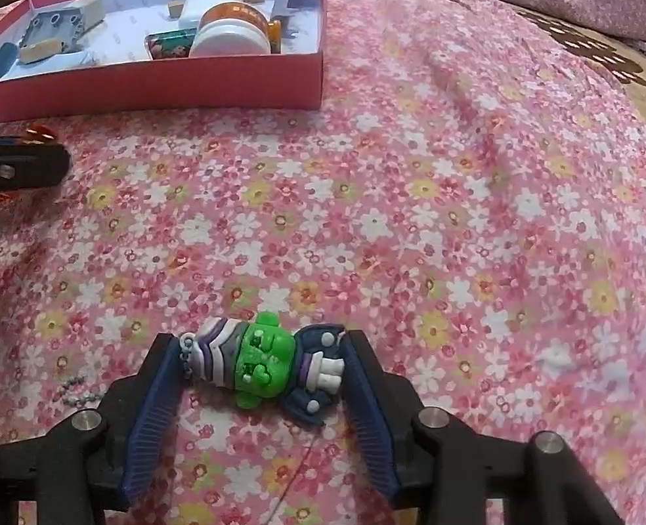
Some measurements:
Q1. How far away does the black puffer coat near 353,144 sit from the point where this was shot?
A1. I can't find the black puffer coat in this picture.

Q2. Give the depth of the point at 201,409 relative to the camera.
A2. It's 0.113 m away.

